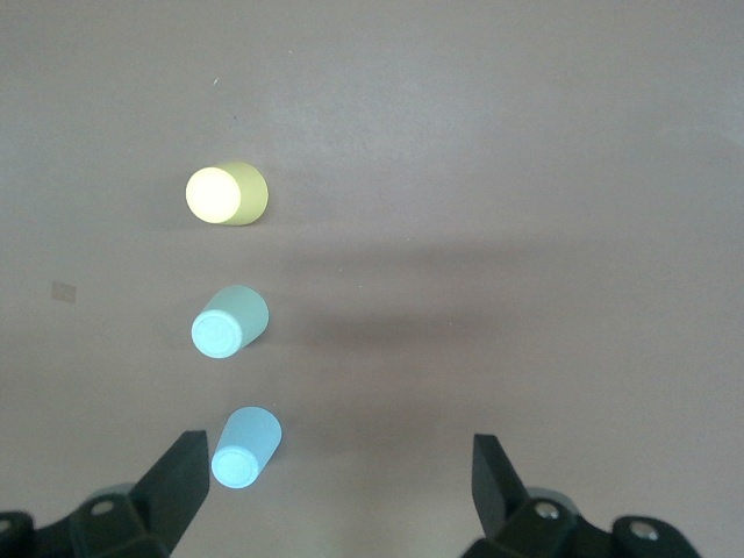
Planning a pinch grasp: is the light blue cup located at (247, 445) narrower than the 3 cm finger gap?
no
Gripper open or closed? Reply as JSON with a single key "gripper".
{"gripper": "open"}
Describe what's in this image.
Three cup-like cylinders, one yellow-green, one pale teal and one light blue, sit in a rough column on a plain grey surface, with two black gripper fingers at the bottom edge.
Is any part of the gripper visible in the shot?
Yes, its black fingers show at the bottom edge.
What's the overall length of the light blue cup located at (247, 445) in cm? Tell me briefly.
Maybe 10.2 cm.
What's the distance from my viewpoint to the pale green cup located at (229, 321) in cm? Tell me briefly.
48.1 cm or so.
